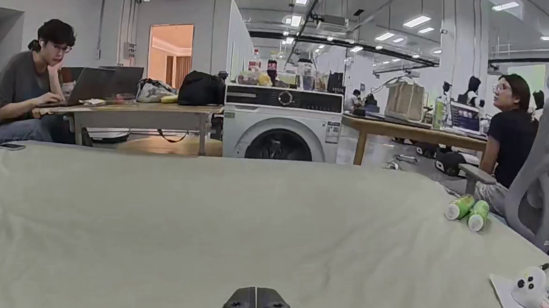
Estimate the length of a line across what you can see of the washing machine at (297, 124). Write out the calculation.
True size ≈ 58.0 cm
Opposite edges: (223, 119), (340, 128)
Size in pixels = √((340 - 223)² + (128 - 119)²) = 117 px
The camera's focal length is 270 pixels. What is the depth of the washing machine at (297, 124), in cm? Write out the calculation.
Distance from the camera = focal length · true size / size in pixels = 270 · 58.0 / 117 = 133.8 cm
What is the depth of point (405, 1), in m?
5.961
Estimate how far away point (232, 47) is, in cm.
605.4
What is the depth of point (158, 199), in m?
0.563
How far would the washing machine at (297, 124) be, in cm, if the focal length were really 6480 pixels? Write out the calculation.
Distance from the camera = focal length · true size / size in pixels = 6480 · 58.0 / 117 = 3212.3 cm
